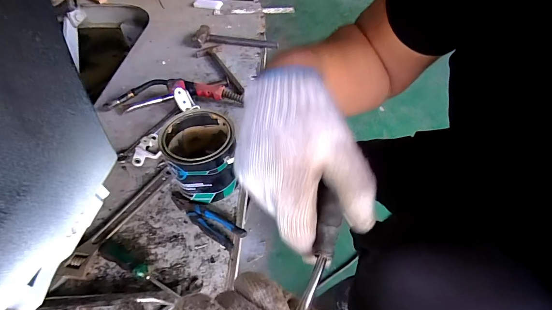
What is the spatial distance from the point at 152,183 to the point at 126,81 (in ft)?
1.512

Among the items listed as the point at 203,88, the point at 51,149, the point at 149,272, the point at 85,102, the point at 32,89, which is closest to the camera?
the point at 32,89

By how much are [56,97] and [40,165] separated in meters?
0.044

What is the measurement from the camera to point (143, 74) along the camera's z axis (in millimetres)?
1033

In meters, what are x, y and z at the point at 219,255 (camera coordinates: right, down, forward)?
(-0.117, 0.208, 0.622)

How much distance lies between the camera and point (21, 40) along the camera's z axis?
0.161 m

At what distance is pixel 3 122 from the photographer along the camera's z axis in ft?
0.522

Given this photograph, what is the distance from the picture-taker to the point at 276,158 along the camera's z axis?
0.670 ft

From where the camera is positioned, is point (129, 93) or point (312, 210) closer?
point (312, 210)

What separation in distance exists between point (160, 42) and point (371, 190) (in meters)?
1.168

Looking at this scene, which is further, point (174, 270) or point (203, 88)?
point (203, 88)

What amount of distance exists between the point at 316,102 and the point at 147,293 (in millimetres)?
524

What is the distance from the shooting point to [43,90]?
0.593 ft

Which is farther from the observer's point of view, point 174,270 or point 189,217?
point 189,217

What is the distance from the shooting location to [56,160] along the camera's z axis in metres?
0.199

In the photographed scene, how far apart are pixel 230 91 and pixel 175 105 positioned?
172 mm

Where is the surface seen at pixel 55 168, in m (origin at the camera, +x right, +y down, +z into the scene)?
(-0.147, 0.009, 0.200)

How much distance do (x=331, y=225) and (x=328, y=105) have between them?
0.288 feet

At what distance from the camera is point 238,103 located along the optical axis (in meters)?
0.927

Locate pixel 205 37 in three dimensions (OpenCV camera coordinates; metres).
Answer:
(-0.266, -0.440, 1.129)

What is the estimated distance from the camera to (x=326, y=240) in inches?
8.51

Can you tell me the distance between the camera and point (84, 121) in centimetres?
21.9

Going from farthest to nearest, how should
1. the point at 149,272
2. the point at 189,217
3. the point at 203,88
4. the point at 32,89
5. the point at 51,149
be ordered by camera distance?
the point at 203,88, the point at 189,217, the point at 149,272, the point at 51,149, the point at 32,89
